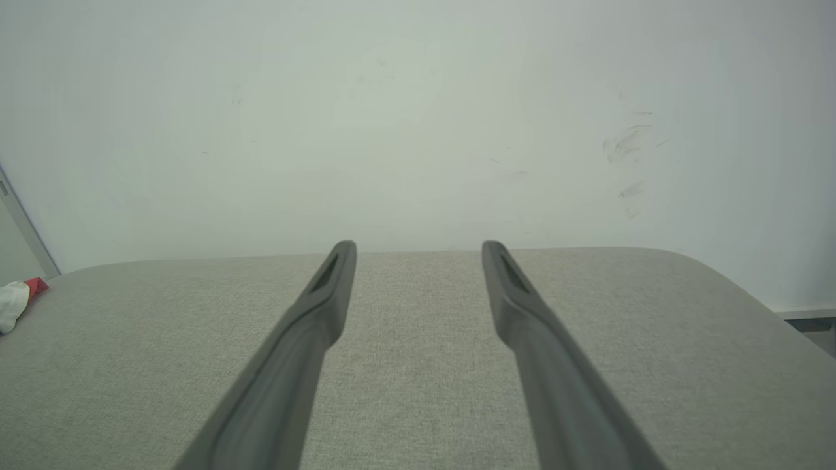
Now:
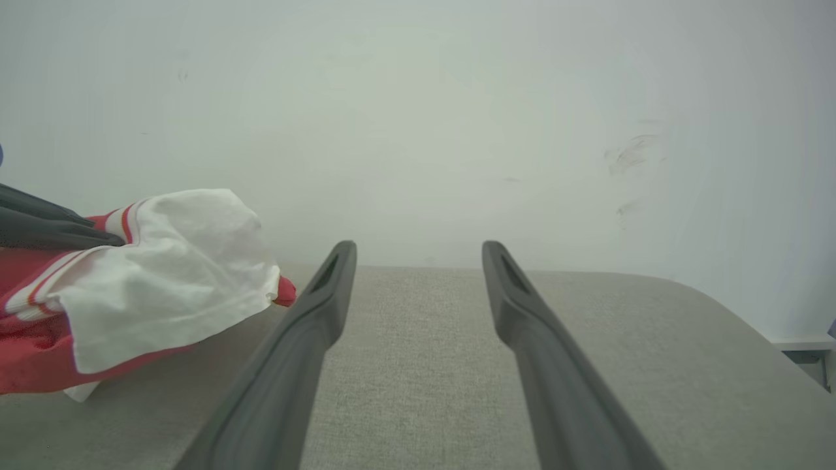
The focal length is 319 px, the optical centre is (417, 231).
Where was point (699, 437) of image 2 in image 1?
[668, 353]
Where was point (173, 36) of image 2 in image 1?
[227, 68]
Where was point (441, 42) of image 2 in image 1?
[453, 58]
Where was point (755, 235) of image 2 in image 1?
[751, 210]
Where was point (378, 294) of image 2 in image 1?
[413, 269]
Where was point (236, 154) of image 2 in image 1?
[282, 164]
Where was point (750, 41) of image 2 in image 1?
[729, 35]
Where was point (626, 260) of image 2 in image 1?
[631, 239]
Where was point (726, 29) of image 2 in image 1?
[705, 27]
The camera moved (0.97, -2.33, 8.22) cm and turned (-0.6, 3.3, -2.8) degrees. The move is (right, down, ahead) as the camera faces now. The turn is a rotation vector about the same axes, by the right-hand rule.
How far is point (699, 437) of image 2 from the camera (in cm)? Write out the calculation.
In image 1: (668, 353)
Lens distortion: too large to triangulate
Depth by eye ~ 20.2 cm
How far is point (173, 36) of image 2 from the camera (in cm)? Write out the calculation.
In image 1: (227, 68)
Lens distortion: too large to triangulate
Depth by eye ~ 49.2 cm
